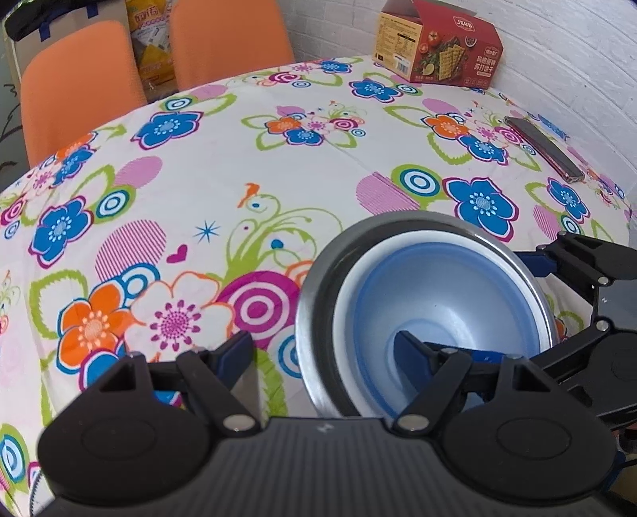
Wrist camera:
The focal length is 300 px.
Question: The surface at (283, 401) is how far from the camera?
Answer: I'd estimate 143 mm.

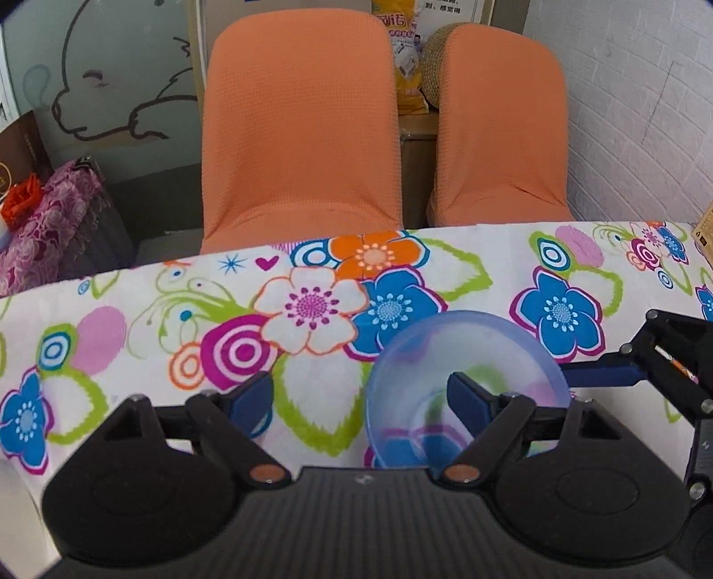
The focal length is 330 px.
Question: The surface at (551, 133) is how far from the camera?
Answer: I'd estimate 646 mm.

